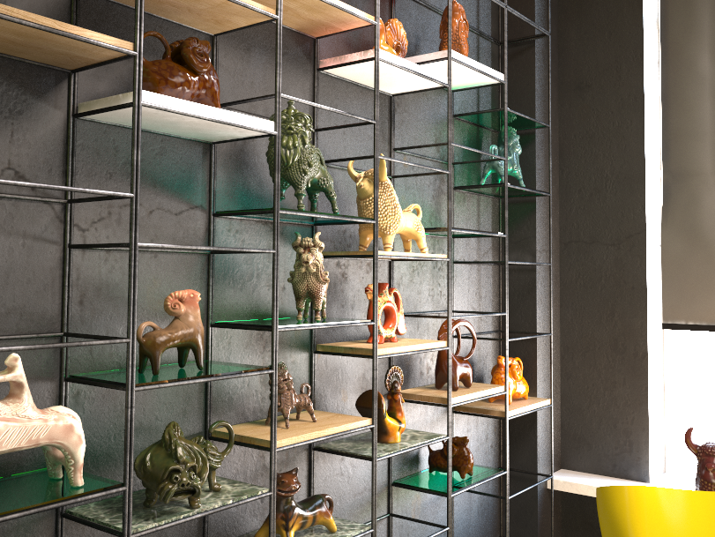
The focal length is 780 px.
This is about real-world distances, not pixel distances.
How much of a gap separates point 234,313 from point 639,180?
2.37 meters

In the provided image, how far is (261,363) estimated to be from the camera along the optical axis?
2.55 metres

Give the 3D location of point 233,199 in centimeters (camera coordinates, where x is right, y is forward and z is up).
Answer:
(-39, 244, 22)

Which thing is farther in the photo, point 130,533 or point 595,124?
point 595,124

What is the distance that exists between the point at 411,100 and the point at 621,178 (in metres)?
1.30

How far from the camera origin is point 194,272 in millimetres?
2308

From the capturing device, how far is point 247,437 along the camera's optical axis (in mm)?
2274

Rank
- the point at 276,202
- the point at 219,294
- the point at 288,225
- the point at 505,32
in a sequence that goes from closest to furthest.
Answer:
the point at 276,202 → the point at 219,294 → the point at 288,225 → the point at 505,32

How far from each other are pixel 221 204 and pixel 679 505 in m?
1.71

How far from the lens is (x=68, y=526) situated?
197 centimetres

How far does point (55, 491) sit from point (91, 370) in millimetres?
386

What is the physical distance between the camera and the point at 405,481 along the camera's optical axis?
3.17 metres

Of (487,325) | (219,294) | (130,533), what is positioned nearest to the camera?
(130,533)

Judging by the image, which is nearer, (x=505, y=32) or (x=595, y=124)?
(x=505, y=32)

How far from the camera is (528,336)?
3594 millimetres

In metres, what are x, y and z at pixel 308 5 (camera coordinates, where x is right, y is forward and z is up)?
(-0.16, 2.43, 0.83)

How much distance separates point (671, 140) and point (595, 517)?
190cm

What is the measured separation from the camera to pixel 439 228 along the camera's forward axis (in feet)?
10.0

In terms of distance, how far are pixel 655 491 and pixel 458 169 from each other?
167 cm

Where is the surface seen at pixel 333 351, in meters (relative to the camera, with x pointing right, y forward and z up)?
(-0.08, 2.72, -0.29)

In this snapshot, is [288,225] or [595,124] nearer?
[288,225]

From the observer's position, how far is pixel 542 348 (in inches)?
155

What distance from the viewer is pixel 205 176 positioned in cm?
234
